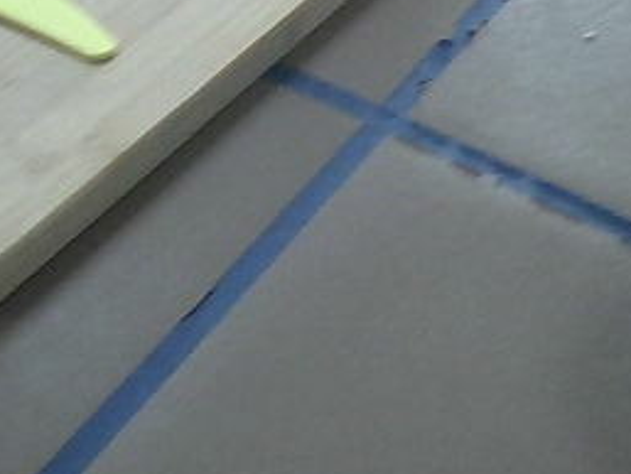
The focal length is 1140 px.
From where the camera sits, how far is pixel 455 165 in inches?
15.03

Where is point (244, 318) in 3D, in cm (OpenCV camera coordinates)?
(-2.1, 2.4, 34.1)

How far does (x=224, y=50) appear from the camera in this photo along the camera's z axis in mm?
396

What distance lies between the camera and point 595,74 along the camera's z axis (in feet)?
1.350

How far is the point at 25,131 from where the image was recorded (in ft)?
1.215

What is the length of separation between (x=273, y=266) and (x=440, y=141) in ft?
0.256

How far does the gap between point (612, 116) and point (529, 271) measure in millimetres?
79

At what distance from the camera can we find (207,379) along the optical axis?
0.326 m

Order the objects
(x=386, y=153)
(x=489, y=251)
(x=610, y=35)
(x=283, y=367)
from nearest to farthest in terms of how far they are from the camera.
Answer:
(x=283, y=367) → (x=489, y=251) → (x=386, y=153) → (x=610, y=35)

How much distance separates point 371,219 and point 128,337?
8.6cm

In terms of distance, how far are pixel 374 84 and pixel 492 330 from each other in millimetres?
114

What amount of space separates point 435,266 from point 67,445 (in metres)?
0.122

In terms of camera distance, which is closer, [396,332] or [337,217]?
[396,332]

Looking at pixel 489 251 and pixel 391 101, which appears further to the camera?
pixel 391 101

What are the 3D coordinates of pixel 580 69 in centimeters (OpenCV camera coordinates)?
(9.6, -6.1, 41.3)

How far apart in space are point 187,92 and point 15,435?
12.9 cm

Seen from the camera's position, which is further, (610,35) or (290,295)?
(610,35)

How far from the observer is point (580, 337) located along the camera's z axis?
335 millimetres

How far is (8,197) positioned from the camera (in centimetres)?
35.1

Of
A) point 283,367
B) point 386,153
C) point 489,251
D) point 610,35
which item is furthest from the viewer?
point 610,35

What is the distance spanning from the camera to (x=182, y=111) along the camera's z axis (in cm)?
37.9

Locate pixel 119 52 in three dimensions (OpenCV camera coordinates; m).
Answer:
(-0.068, -0.064, 0.395)

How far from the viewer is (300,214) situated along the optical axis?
0.367 meters
